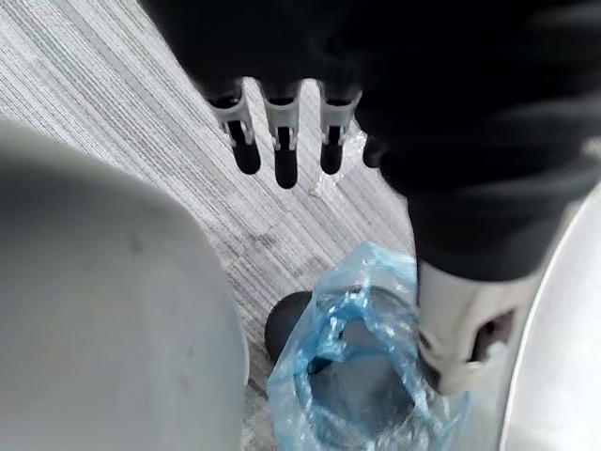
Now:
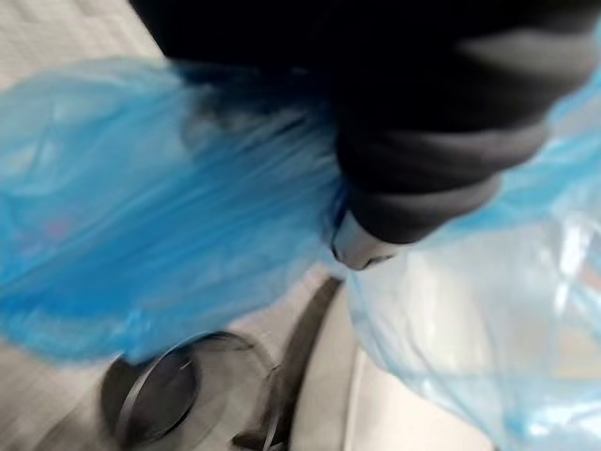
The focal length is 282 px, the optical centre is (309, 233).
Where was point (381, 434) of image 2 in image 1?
[573, 423]
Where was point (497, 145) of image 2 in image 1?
moved
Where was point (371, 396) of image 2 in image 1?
[558, 379]
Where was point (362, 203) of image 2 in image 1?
on the gripper
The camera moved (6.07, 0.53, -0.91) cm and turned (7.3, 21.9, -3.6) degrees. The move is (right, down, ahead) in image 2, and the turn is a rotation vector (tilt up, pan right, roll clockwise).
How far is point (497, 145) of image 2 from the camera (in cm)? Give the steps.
In image 1: it moved, so can't triangulate
Depth: about 5.1 cm
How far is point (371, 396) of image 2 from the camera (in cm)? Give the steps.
In image 1: (558, 379)
Lens distortion: small
Corrected for the turn = (558, 379) rotated by (-7.3, -21.9, 3.6) degrees = (411, 401)
Disparity in x = 411 - 371 = 40 px
Pixels from centre = 411 - 309 = 102 px
Depth = (focal length * move right - pixels from centre * move ahead) / disparity = (282 * 6.07 - 102 * (-0.91)) / 40 = (1711.74 - (-92.82)) / 40 = 1804.56 / 40 = 45.1 cm
